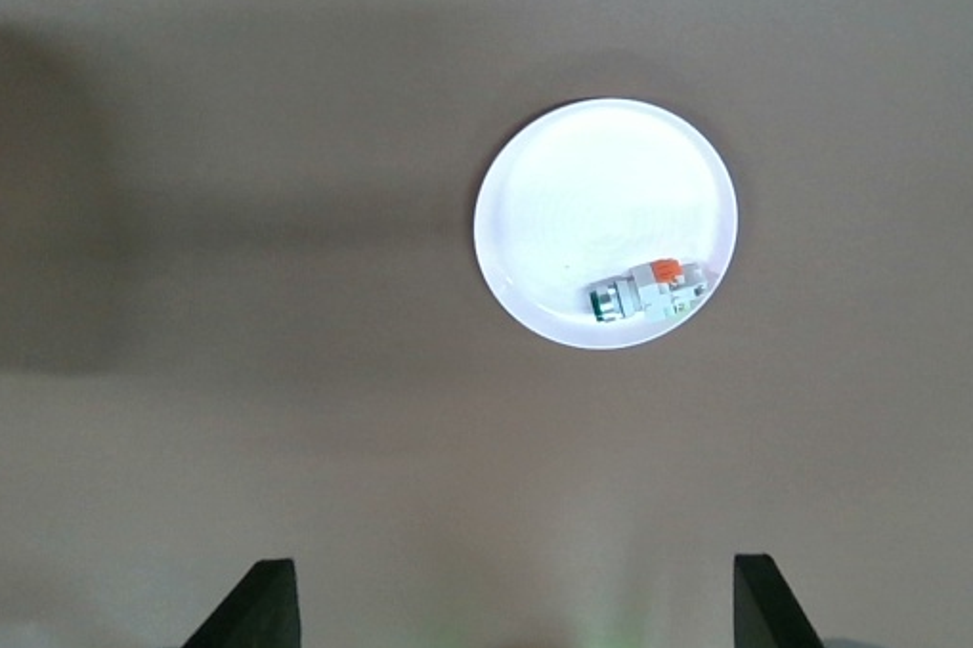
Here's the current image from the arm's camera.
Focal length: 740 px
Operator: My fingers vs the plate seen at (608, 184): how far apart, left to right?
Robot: 1.8in to the right.
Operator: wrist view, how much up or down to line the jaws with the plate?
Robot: 3.9in up.
